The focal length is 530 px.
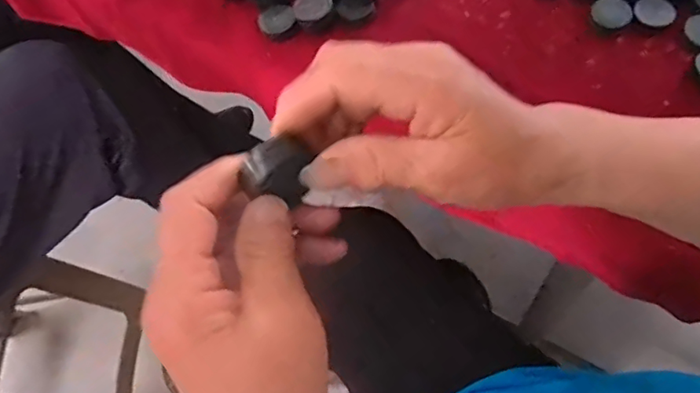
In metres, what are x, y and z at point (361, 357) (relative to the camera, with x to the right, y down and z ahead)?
(0.013, 0.155, 0.524)

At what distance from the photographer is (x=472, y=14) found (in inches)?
17.17

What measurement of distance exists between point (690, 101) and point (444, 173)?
0.891 feet

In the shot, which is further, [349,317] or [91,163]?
[91,163]

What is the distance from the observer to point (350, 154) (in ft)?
0.734

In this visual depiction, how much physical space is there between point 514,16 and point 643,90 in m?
0.122

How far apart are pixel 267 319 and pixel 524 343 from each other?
34.9 centimetres

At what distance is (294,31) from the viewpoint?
458 mm

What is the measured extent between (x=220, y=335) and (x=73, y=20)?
1.817 ft

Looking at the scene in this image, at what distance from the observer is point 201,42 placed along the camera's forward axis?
49.3cm

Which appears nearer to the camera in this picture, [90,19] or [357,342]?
[357,342]

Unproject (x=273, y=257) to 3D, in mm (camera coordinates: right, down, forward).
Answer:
(-29, 24, 215)

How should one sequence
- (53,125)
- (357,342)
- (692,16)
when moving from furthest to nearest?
(53,125)
(357,342)
(692,16)

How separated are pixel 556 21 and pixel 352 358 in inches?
14.29

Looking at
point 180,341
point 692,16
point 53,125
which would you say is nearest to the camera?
point 180,341

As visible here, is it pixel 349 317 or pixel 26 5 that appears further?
pixel 26 5

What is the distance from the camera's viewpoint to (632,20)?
0.405 metres

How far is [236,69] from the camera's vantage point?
483mm

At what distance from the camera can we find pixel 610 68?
15.65 inches

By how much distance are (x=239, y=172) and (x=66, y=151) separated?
0.457 m

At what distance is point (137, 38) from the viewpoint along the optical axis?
55.5 cm

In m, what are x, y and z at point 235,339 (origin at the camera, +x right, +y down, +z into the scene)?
(-0.040, 0.051, 0.201)

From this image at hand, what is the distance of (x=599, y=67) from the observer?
402 mm
